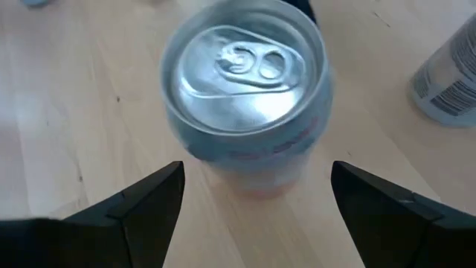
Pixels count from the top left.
Q1. fingers -> the can @ x=247, y=84: lateral, vertical, depth?
(A) left 1 cm, then down 4 cm, then forward 0 cm
(B) left 1 cm, then up 4 cm, then forward 0 cm
A1. (B)

